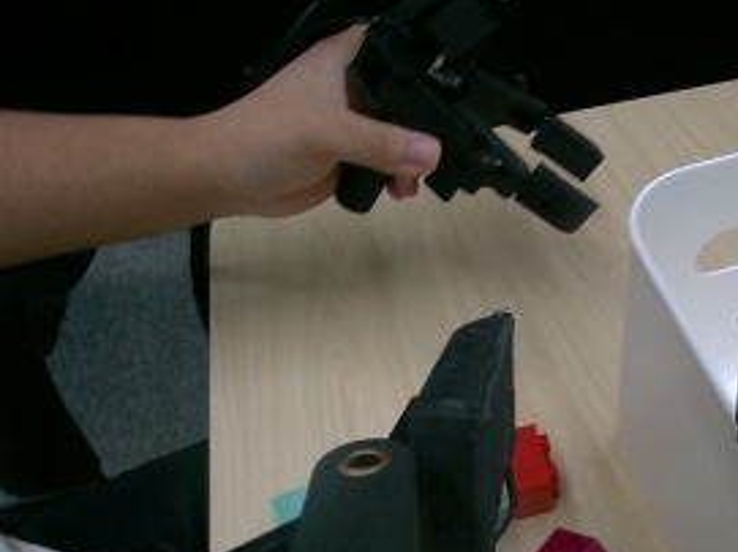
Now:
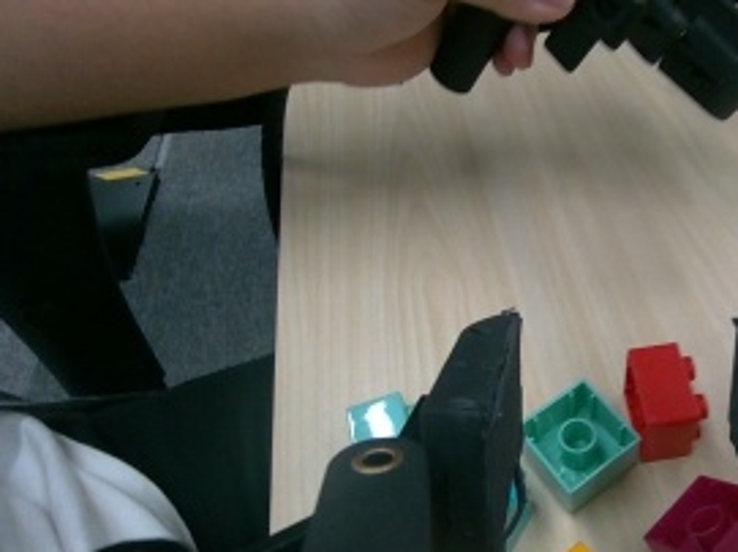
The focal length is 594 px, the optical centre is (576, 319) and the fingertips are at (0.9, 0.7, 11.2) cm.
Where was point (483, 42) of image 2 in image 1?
[376, 177]
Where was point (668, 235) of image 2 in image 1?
[542, 323]
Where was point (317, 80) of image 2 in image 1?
[235, 214]
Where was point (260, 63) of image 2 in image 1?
[184, 210]
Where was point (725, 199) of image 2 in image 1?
[590, 288]
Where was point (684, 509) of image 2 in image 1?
out of view
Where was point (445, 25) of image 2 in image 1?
[342, 170]
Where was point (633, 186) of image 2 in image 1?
[514, 279]
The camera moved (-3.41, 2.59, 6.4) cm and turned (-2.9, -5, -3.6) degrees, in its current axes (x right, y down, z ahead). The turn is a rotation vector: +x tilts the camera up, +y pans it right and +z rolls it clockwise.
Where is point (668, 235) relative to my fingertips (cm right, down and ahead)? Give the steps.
Match in image 1: (542, 323)
Lens distortion: small
Corrected for the turn = (542, 323) rotated by (2.9, 5, 3.6) degrees = (595, 292)
Disparity in x = 595 - 668 = -73 px
Pixels from centre = 595 - 576 = 19 px
Depth = (focal length × move right - pixels from centre × move ahead) / disparity = (594 × (-3.41) - 19 × 6.4) / (-73) = (-2025.54 - 121.6) / (-73) = -2147.14 / (-73) = 29.4 cm
Right of the camera = (x - centre x) × depth / focal length = (668 - 576) × 29.4 / 594 = 4.6 cm
Down from the camera = (y - centre y) × depth / focal length = (235 - 319) × 29.4 / 594 = -4.2 cm
From the fingertips = (right, down, depth) - fingertips = (4.6, -4.2, 29.4) - (0.9, 0.7, 11.2) = (3.7, -4.9, 18.2) cm
Between the fingers? no
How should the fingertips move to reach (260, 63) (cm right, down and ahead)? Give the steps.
Match in image 1: (184, 210)
Lens distortion: small
Corrected for the turn = (184, 210) rotated by (2.9, 5, 3.6) degrees = (259, 163)
Disparity in y = 163 - 63 = 100 px
Pixels from centre = 163 - 319 = -156 px
Depth = (focal length × move down - pixels from centre × move ahead) / disparity = (594 × 2.59 - (-156) × 6.4) / 100 = (1538.46 - (-998.4)) / 100 = 2536.86 / 100 = 25.4 cm
Right of the camera ≈ -13.7 cm
Down from the camera ≈ -11.1 cm
From the fingertips = (right, down, depth) - fingertips = (-13.7, -11.1, 25.4) - (0.9, 0.7, 11.2) = (-14.6, -11.8, 14.2) cm
Between the fingers? no
